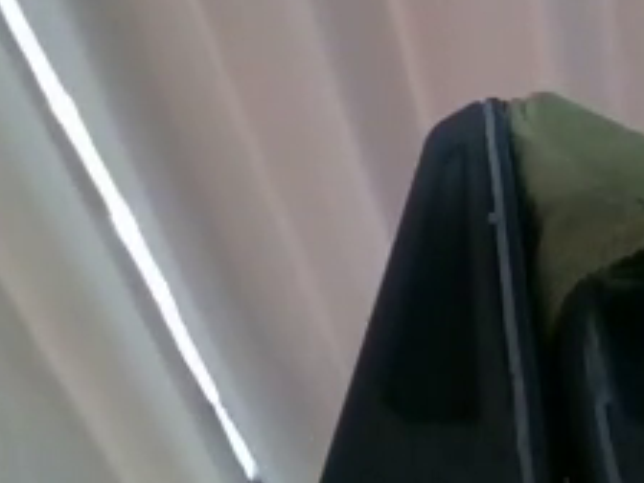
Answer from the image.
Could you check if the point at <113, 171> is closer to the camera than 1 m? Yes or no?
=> yes
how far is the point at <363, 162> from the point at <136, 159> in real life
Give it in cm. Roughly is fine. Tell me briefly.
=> As the crow flies, the point at <136, 159> to the point at <363, 162> is 17 cm.
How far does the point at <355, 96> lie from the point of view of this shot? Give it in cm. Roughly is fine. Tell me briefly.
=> From the lens, the point at <355, 96> is about 70 cm away.
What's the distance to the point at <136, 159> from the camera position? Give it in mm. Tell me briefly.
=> The estimated depth of the point at <136, 159> from the camera is 685 mm.
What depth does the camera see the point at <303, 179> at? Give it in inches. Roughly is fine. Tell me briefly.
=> From the lens, the point at <303, 179> is about 29 in away.
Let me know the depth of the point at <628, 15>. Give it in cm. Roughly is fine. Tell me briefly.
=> Looking through the camera, the point at <628, 15> is about 74 cm away.
